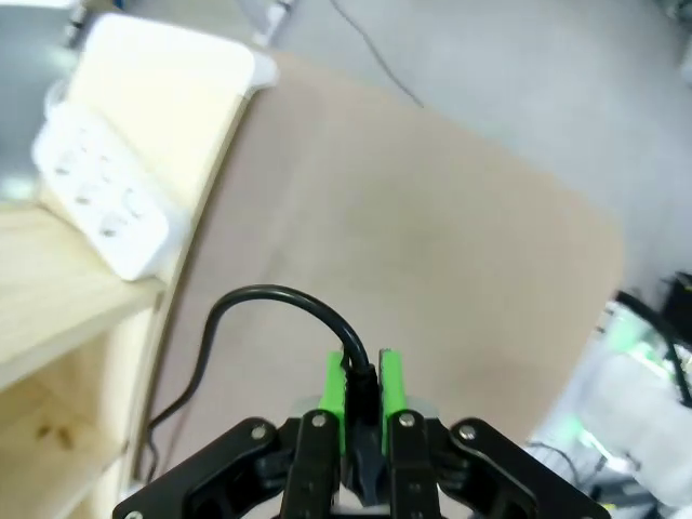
The distance from the camera to the point at (275, 132) is 35 cm.
The point at (187, 228) is at a depth of 31 cm.
The depth gap between the point at (127, 57) and the farther point at (185, 456) is 13 cm.
Between the point at (66, 316) and the point at (342, 270), the lens is nearest to the point at (66, 316).
The image puts the point at (646, 316) at a depth of 48 cm.
